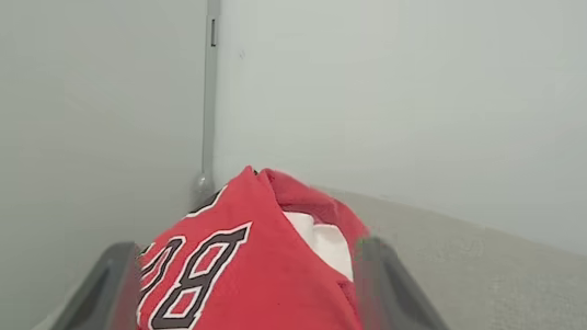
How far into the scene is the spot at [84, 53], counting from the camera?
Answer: 54.5 cm
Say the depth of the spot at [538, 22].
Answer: 60.2 cm
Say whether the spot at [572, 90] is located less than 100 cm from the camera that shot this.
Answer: yes
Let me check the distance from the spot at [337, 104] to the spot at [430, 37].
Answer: 14.3 cm
